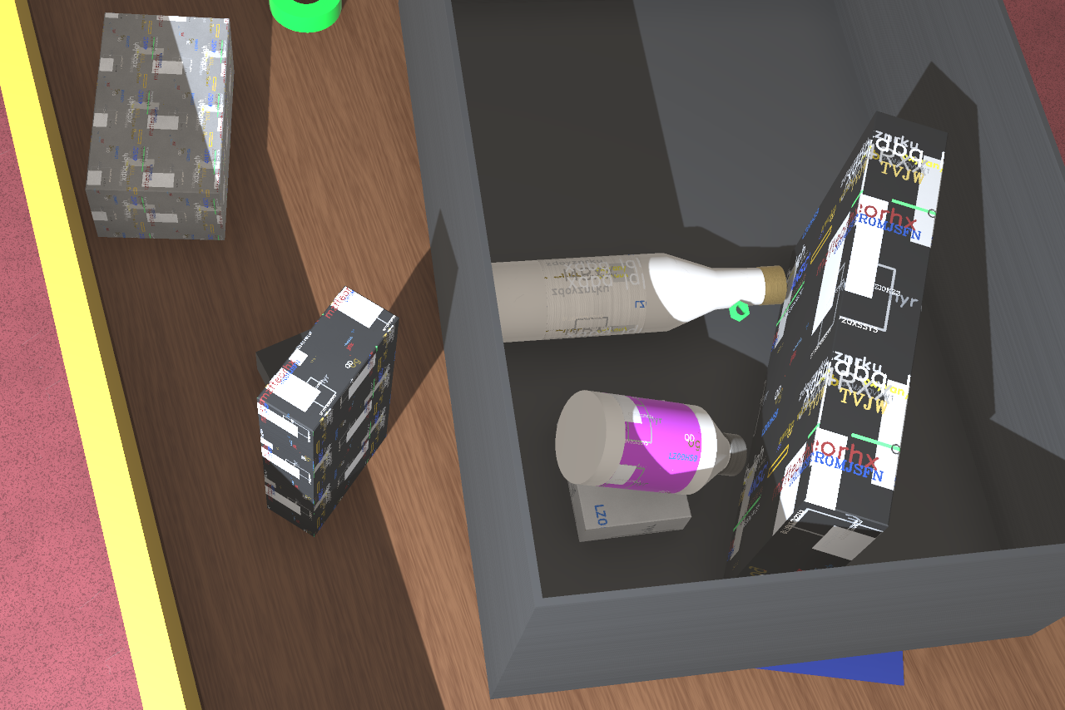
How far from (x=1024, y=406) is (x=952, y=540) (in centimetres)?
11.7

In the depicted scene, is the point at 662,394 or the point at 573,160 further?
the point at 573,160

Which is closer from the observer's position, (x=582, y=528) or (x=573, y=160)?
(x=582, y=528)

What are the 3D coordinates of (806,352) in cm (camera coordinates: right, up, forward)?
(18.6, 0.1, 93.3)

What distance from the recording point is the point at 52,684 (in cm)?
164.0

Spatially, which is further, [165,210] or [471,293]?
[165,210]

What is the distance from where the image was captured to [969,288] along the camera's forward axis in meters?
1.04

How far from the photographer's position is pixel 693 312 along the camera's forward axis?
3.403 ft

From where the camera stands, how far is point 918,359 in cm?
109.0

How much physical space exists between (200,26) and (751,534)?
56.9 centimetres

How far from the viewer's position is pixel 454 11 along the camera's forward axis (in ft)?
3.88

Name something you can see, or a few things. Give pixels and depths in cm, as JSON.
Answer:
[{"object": "box", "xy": [161, 128], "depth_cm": 101.5}]

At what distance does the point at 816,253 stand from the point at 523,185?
0.25 meters

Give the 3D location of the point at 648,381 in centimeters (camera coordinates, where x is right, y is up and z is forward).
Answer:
(8.9, -2.0, 104.8)

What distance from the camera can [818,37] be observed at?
1.23 metres

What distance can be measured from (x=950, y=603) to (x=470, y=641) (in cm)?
31.8

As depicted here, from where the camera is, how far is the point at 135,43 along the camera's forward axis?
3.432 feet

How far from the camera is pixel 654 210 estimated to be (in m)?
1.12
